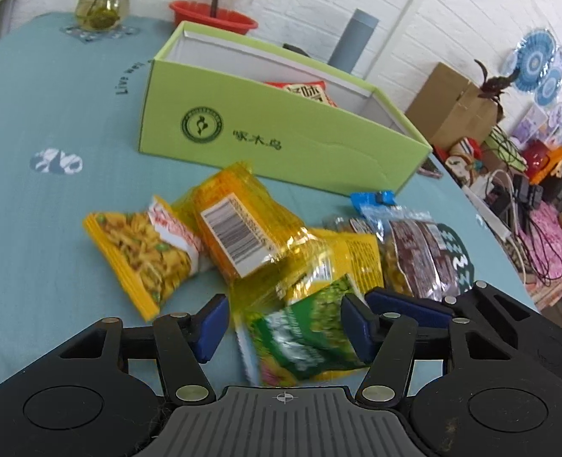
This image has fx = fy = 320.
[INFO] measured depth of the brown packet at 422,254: 24.9 cm
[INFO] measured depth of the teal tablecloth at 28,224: 16.8 cm
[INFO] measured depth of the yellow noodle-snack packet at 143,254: 16.2 cm
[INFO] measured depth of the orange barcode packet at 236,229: 17.9 cm
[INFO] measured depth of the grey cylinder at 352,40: 58.6 cm
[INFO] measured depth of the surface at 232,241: 17.5 cm
